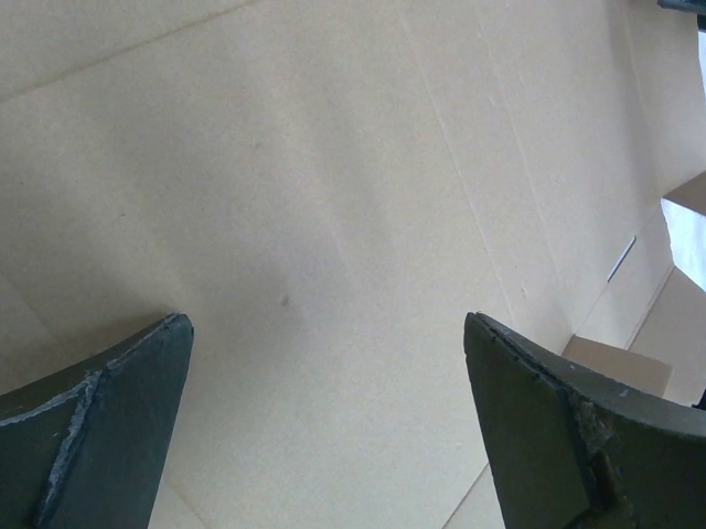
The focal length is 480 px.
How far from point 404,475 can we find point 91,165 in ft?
0.608

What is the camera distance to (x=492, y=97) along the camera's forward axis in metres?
0.260

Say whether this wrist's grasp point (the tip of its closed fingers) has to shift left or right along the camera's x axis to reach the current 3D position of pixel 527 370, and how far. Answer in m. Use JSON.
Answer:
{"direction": "right", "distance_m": 0.046}

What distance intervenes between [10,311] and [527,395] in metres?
0.131

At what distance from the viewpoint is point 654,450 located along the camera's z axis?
66 mm

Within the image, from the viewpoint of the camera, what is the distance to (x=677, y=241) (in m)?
0.455

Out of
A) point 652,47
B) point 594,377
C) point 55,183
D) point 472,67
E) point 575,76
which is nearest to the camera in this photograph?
point 594,377

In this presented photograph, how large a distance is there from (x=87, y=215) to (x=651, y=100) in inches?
17.28

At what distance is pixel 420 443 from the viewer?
9.06 inches

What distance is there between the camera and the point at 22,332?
0.123 m

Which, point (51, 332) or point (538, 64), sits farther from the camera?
point (538, 64)

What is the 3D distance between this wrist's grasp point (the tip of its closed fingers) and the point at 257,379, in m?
0.041

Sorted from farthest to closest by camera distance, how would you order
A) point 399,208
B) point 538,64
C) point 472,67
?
point 538,64, point 472,67, point 399,208

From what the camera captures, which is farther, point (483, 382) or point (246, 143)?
point (246, 143)

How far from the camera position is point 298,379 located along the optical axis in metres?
0.183

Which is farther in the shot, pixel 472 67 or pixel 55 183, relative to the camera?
pixel 472 67

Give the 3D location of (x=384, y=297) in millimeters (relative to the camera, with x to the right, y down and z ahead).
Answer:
(13, 14, 211)

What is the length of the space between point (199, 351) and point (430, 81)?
162mm

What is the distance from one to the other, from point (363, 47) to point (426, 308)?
119 mm

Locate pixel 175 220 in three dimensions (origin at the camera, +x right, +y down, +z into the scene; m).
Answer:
(-0.057, -0.014, 0.150)

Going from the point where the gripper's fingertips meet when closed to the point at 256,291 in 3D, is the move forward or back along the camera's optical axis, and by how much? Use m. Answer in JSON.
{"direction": "forward", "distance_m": 0.021}

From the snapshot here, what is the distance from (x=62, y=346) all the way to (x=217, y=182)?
0.069 m

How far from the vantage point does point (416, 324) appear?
0.225 metres

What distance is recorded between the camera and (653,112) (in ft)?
1.338

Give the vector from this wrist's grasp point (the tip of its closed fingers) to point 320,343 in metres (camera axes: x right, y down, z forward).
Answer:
(-0.004, 0.012, 0.040)

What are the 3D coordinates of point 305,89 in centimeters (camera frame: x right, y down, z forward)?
(-1.9, -6.7, 18.1)

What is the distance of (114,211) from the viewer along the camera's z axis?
0.138 metres
